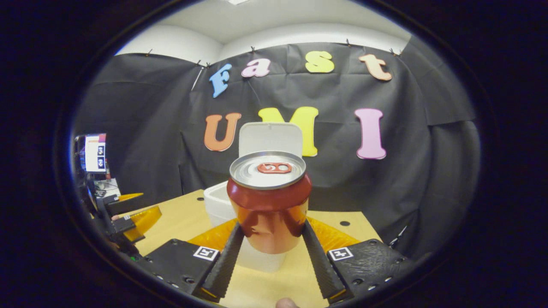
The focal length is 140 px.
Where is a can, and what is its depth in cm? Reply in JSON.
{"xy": [269, 186], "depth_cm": 8.0}
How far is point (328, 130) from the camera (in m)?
0.66
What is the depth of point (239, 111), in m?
0.86
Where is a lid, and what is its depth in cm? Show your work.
Pixel: (265, 170)
Edge pixels: (230, 173), (305, 166)
Size in pixels = √((305 - 230)² + (173 - 166)²) = 75 px
Real size ≈ 5.4 cm
Distance from the camera = focal length · real size / size in pixels = 140 · 5.4 / 75 = 10.1 cm
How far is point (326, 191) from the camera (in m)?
0.68
